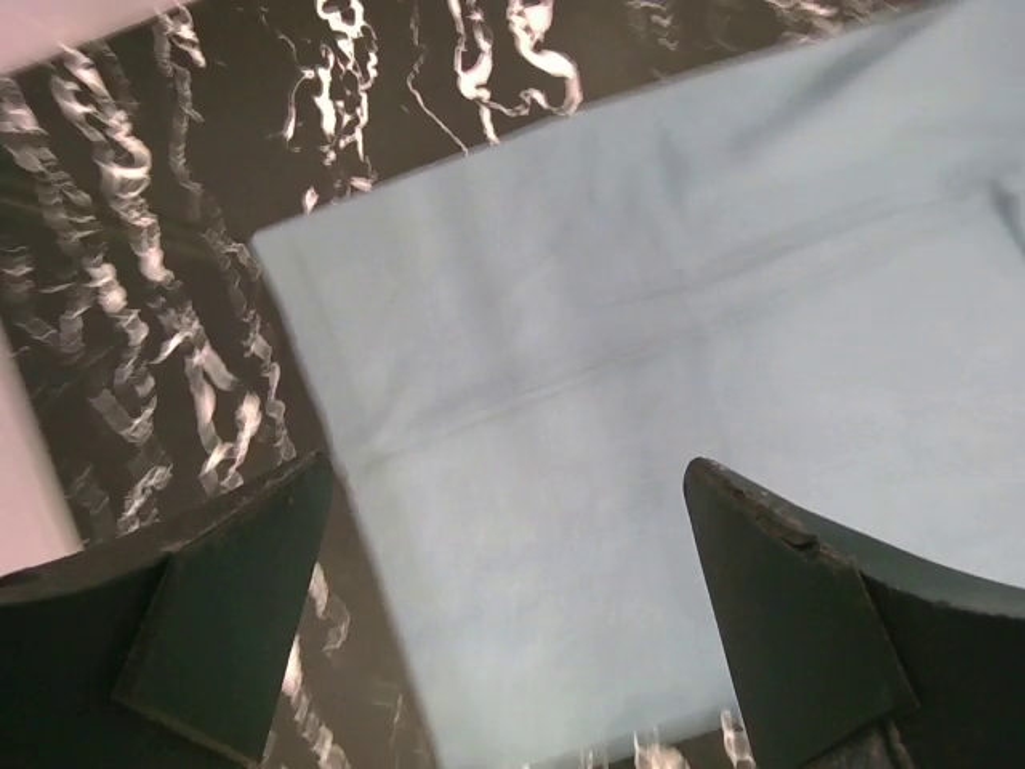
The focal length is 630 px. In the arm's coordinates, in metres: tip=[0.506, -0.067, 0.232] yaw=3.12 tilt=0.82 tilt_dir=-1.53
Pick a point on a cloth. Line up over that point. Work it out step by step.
Cloth: at (753, 265)
Where the gripper would land: (532, 403)
Offset right in the image ≈ 0.125 m
Offset up in the image ≈ 0.083 m
Image right, in the arm's axes = (cos(yaw), sin(yaw)) = (cos(3.12), sin(3.12)) = (-1.000, 0.022)
Image up, in the arm's axes = (-sin(yaw), cos(yaw)) = (-0.022, -1.000)
Move = offset right · image right + offset up · image up = 0.125 · (-1.000, 0.022) + 0.083 · (-0.022, -1.000) = (-0.127, -0.080) m
Target = tip + move = (0.506, -0.067) + (-0.127, -0.080) = (0.379, -0.147) m
Distance to move = √((-0.127)² + (-0.080)²) = 0.150 m
Lined up before the move (within 0.02 m)? 0.150 ≥ 0.02, so no
